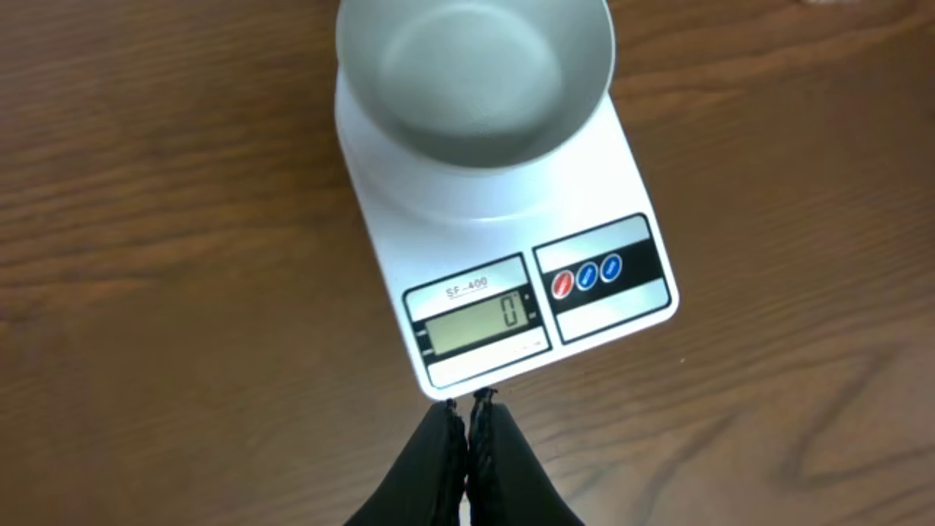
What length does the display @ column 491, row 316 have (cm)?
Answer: 5.2
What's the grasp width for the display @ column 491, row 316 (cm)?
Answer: 1.9
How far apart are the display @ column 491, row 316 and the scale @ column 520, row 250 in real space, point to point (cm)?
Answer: 3.8
